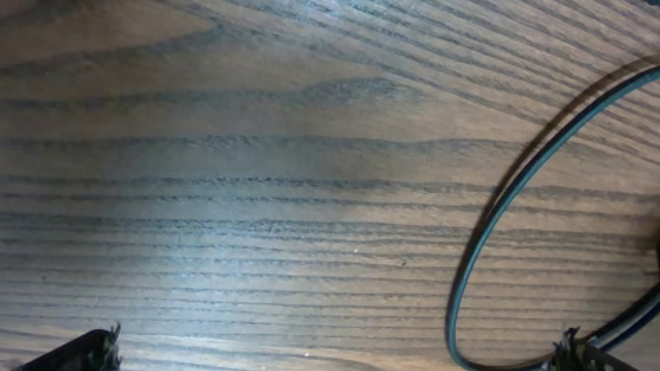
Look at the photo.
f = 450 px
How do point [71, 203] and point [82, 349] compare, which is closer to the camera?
point [82, 349]
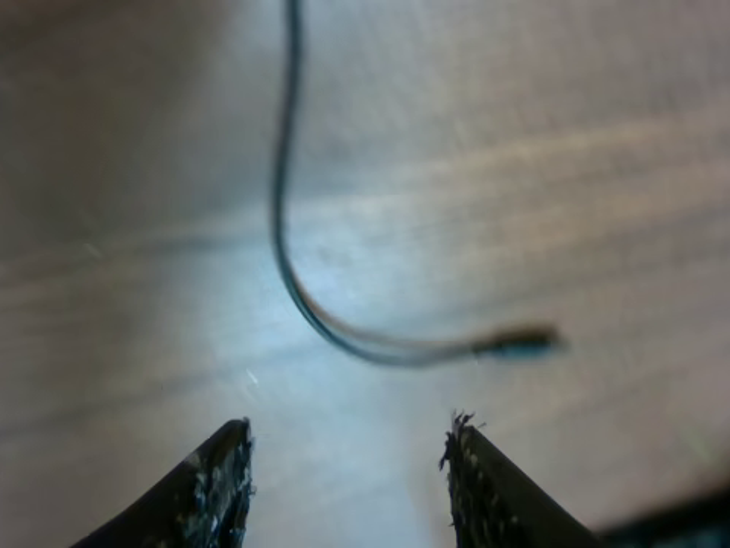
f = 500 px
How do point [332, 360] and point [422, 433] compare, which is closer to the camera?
point [332, 360]
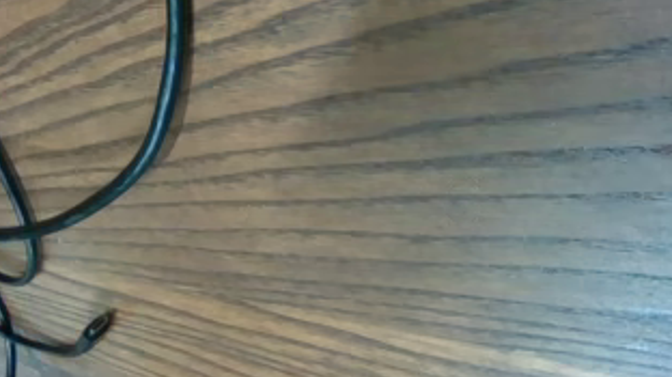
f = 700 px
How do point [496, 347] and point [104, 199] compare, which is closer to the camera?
point [496, 347]
